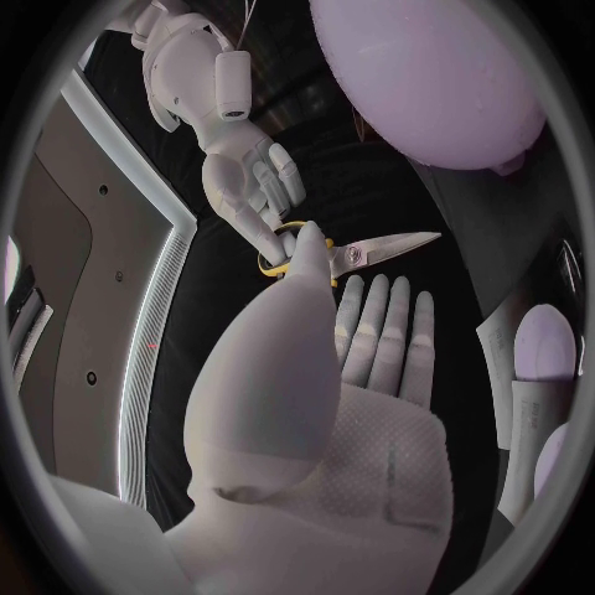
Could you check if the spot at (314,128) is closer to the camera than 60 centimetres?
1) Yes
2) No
2
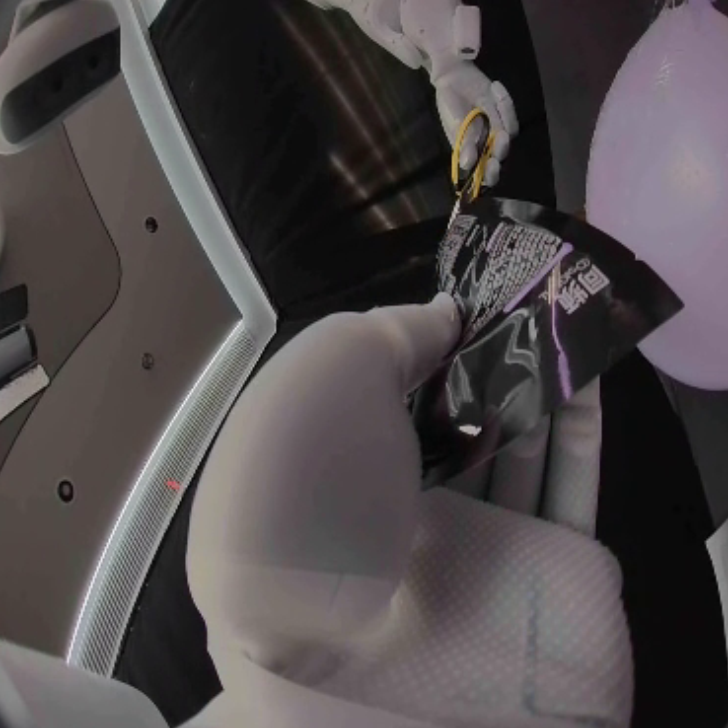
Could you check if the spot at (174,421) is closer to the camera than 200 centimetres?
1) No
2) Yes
2
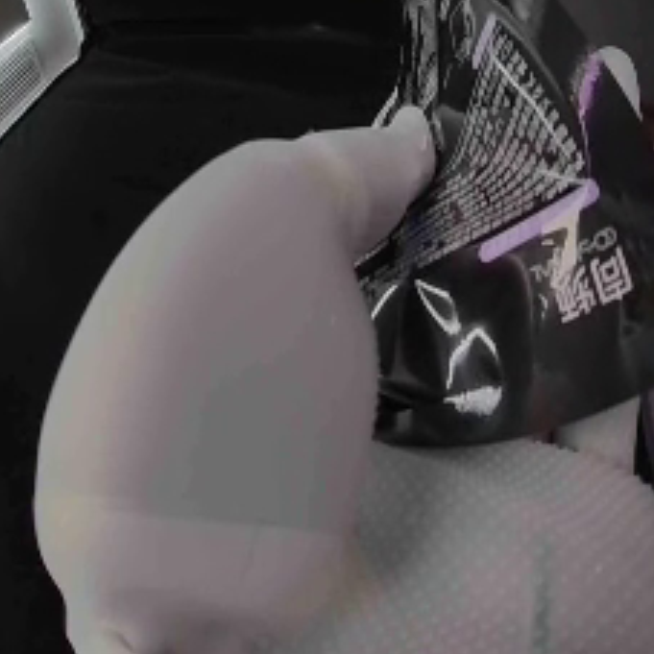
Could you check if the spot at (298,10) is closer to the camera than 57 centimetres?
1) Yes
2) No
2
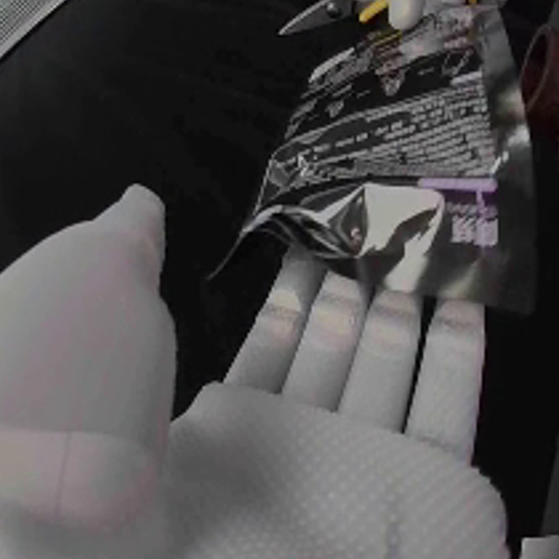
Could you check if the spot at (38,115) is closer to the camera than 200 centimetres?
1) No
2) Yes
2
